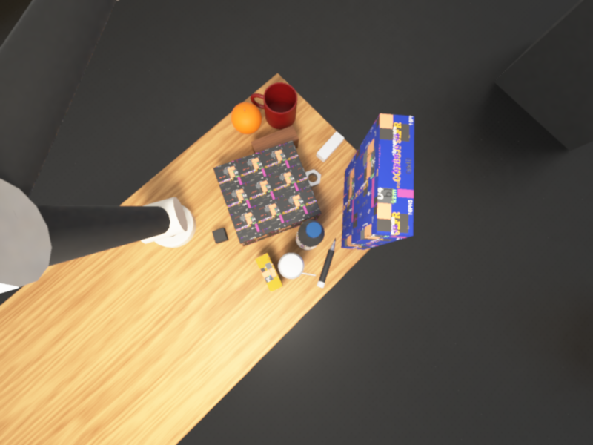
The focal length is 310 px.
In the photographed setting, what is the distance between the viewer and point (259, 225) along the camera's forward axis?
2.314 feet

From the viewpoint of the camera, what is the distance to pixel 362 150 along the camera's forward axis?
0.628 m

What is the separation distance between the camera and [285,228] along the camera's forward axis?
2.380 ft

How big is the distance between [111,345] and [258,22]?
1.852 meters

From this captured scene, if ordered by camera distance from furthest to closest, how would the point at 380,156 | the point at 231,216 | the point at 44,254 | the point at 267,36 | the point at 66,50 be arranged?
the point at 267,36
the point at 231,216
the point at 380,156
the point at 66,50
the point at 44,254

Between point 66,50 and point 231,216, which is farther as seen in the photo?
point 231,216

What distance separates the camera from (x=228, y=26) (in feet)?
6.013

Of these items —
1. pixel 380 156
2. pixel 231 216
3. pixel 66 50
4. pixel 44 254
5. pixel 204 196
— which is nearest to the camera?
pixel 44 254

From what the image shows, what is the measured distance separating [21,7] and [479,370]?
10.458 feet

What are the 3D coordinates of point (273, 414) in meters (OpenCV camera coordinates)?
(-0.109, 0.921, 1.509)

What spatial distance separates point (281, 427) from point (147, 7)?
2393 millimetres

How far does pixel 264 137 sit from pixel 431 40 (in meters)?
1.674

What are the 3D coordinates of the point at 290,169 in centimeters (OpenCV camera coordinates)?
(-1.5, -12.3, 73.0)

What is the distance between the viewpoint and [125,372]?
71.6 centimetres

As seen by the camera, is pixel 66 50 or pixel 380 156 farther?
pixel 380 156

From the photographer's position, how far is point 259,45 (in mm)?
1822

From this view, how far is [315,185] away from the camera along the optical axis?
0.799 m

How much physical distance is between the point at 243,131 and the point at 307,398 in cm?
132.8

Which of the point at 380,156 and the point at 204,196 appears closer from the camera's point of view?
the point at 380,156

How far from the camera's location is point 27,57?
27.5cm

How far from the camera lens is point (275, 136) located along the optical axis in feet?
2.517

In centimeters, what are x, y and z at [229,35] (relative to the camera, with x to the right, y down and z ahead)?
(-38.9, -108.2, 182.3)

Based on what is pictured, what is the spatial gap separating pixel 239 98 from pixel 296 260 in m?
1.401
